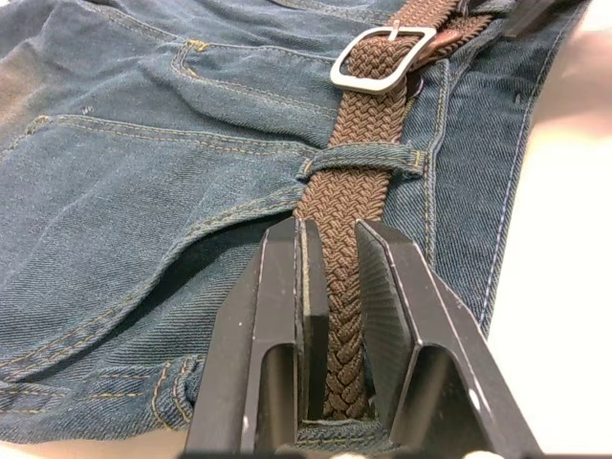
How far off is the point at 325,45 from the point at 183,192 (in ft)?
0.36

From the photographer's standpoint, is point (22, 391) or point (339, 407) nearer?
point (339, 407)

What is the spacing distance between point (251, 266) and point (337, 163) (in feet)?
0.21

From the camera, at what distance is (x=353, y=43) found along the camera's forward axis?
0.17 metres

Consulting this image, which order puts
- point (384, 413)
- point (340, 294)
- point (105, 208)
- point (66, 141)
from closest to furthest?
point (384, 413)
point (340, 294)
point (105, 208)
point (66, 141)

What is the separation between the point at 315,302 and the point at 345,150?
0.07 m

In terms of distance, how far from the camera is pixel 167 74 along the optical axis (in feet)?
0.69

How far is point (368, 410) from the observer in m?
0.08

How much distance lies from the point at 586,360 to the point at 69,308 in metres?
0.16

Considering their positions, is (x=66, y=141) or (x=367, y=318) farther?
(x=66, y=141)

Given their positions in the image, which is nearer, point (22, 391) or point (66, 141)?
point (22, 391)

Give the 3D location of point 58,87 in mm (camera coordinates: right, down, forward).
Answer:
(-158, -90, 242)

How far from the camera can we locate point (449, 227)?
122 millimetres

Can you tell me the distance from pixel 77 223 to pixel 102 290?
0.04 meters

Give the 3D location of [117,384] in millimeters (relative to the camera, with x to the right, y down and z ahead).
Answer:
(-48, 40, 96)

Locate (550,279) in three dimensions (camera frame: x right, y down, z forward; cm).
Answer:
(7.6, 1.6, 11.6)

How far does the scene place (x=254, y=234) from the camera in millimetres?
121

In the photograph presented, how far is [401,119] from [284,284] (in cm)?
10.7

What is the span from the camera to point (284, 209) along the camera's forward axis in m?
0.12

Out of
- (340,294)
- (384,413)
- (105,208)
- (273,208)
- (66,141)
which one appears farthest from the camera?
(66,141)

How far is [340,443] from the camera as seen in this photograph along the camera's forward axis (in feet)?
0.25

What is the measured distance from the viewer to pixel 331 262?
0.340 ft

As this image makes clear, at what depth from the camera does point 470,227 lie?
0.12 meters
